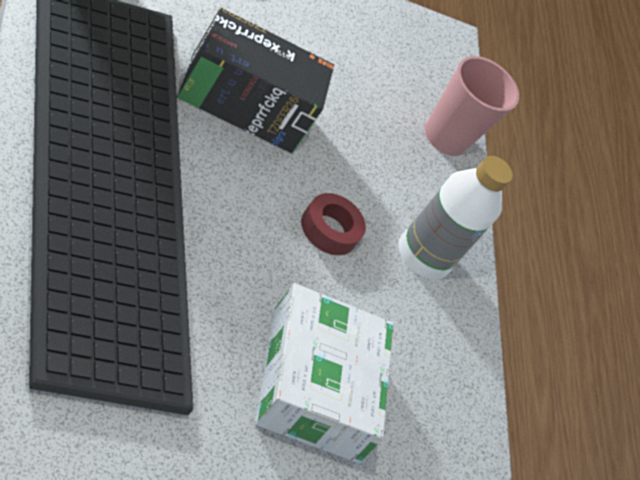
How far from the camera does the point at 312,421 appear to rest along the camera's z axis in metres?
1.268

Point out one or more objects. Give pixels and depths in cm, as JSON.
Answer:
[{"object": "cup", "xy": [470, 105], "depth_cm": 152.8}, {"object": "box", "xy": [256, 81], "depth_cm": 143.0}]

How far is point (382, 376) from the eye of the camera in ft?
4.311

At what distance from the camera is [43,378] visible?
1197 mm

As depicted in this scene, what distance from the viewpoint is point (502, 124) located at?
109.53 inches

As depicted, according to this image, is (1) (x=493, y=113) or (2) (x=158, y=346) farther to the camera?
(1) (x=493, y=113)

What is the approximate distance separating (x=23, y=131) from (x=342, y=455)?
15.12 inches

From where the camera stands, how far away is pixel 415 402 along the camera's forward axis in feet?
4.503

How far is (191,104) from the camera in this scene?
1.463m

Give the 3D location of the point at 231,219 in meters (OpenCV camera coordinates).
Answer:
(-0.078, -0.018, 1.402)

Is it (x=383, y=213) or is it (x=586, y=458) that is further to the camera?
(x=586, y=458)

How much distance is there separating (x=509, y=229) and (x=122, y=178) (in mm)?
1363

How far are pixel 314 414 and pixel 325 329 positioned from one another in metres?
0.085

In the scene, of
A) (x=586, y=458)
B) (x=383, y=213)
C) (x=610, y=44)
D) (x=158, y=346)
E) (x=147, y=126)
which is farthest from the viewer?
(x=610, y=44)

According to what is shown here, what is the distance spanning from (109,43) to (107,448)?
1.355 feet

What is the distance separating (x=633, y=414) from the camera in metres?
2.497

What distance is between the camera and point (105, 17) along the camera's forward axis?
1456 mm

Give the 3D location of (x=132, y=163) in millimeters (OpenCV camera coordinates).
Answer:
(-161, -66, 1368)
